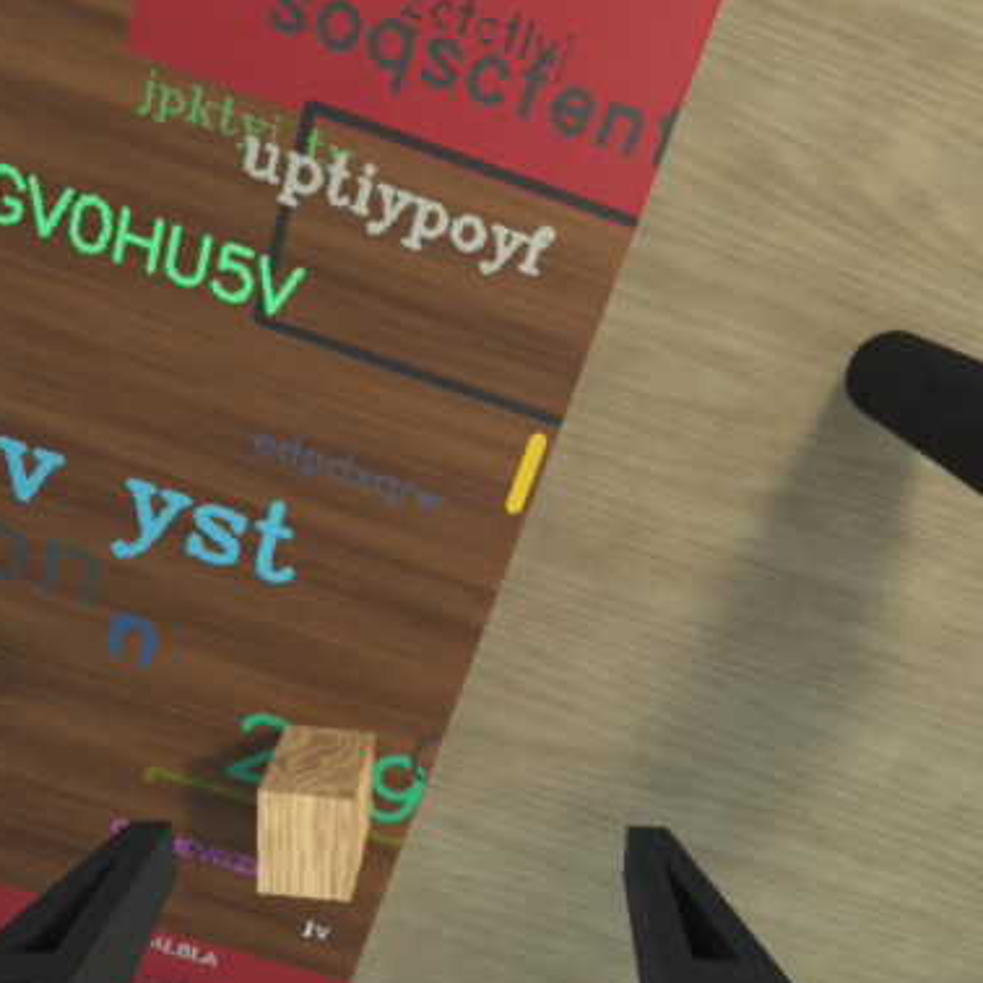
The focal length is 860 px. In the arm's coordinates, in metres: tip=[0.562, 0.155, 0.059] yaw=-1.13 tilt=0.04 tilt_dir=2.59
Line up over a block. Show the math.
Block: pixel (315, 812)
Spot straight below the gripper: (475, 473)
Offset right in the picture: about -0.037 m
Offset up in the picture: about -0.082 m
Picture right, in the arm's axes = (cos(yaw), sin(yaw)) = (cos(-1.13), sin(-1.13)) = (0.427, -0.904)
Picture up, in the arm's axes = (-sin(yaw), cos(yaw)) = (0.904, 0.427)
Move = offset right * picture right + offset up * picture up = -0.037 * (0.427, -0.904) + (-0.082) * (0.904, 0.427) = (-0.090, -0.002) m
Target = tip + move = (0.562, 0.155) + (-0.090, -0.002) = (0.472, 0.153) m
Distance to move = sqrt((-0.090)^2 + (-0.002)^2) = 0.090 m
Already lined up (within 0.02 m)? 0.090 >= 0.02, so no
